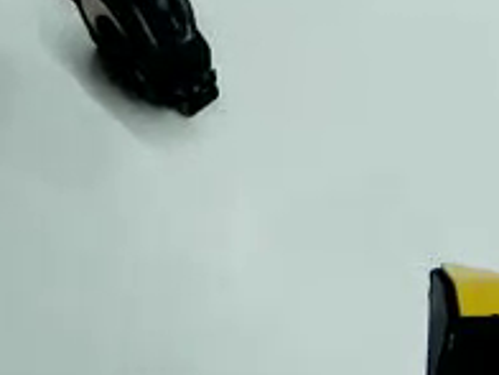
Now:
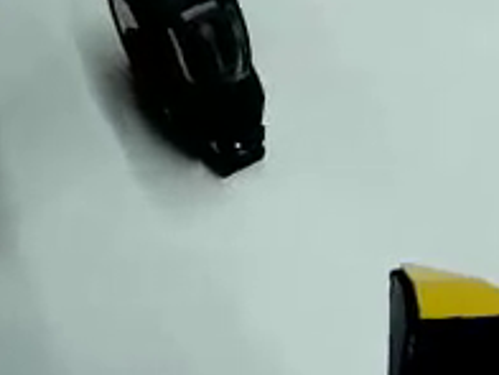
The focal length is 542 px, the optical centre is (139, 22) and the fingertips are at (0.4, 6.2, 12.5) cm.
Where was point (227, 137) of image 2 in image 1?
[188, 83]
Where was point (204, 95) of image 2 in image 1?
[166, 55]
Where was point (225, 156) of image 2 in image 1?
[189, 98]
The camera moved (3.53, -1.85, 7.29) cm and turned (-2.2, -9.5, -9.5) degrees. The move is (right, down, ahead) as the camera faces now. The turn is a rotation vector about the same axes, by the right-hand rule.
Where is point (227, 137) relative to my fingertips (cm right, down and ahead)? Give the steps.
Match in image 1: (188, 83)
Lens distortion: small
Corrected for the turn = (188, 83) rotated by (2.2, 9.5, 9.5) degrees = (271, 78)
Disparity in y = 78 - 137 = -59 px
Pixels from centre = 78 - 22 = 56 px
Depth = (focal length * move down - pixels from centre * move ahead) / disparity = (542 * (-1.85) - 56 * 7.29) / (-59) = (-1002.7 - 408.24) / (-59) = -1410.94 / (-59) = 23.9 cm
Right of the camera ~ 4.0 cm
Down from the camera ~ 5.2 cm
Offset = (right, down, depth) - fingertips = (4.0, 5.2, 23.9) - (0.4, 6.2, 12.5) = (3.6, -1.0, 11.4) cm
If I closed now, would that point be between the fingertips? no
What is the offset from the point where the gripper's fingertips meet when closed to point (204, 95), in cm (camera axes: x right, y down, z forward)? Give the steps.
Match in image 1: (166, 55)
Lens distortion: small
Corrected for the turn = (166, 55) rotated by (2.2, 9.5, 9.5) degrees = (253, 46)
Disparity in x = 253 - 204 = 49 px
Pixels from centre = 253 - 139 = 114 px
Depth = (focal length * move right - pixels from centre * move ahead) / disparity = (542 * 3.53 - 114 * 7.29) / 49 = (1913.26 - 831.06) / 49 = 1082.2 / 49 = 22.1 cm
Right of the camera = (x - centre x) * depth / focal length = (204 - 139) * 22.1 / 542 = 2.7 cm
Down from the camera = (y - centre y) * depth / focal length = (95 - 22) * 22.1 / 542 = 3.0 cm
Offset = (right, down, depth) - fingertips = (2.7, 3.0, 22.1) - (0.4, 6.2, 12.5) = (2.3, -3.2, 9.6) cm
If I closed now, would that point be between the fingertips? no
